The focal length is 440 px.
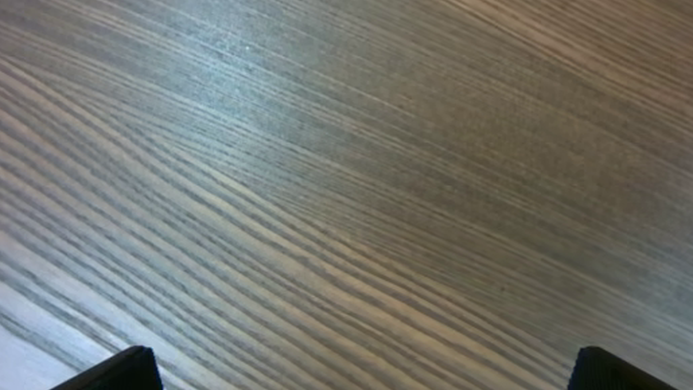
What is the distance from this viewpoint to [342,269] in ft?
0.662

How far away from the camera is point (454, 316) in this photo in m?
0.198

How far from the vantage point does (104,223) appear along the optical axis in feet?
0.684

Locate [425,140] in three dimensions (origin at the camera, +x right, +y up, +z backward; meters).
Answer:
(0.037, 0.025, -0.205)

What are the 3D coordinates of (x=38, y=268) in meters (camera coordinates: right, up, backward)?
(-0.144, -0.034, -0.208)

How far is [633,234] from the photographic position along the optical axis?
197mm

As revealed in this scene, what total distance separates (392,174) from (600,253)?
105 millimetres

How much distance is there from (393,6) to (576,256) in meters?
0.146

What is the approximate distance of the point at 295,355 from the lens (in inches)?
7.86

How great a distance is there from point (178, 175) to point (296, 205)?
57mm

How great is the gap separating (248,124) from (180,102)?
0.110ft

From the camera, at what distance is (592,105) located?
0.664 ft

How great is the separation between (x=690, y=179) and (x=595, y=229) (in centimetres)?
5.2

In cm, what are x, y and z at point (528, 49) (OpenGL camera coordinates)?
(8.7, 7.0, -20.6)

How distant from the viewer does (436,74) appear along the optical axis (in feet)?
0.680

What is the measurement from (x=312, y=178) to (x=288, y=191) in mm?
13

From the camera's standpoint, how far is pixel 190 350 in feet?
0.663

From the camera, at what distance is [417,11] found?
8.27 inches
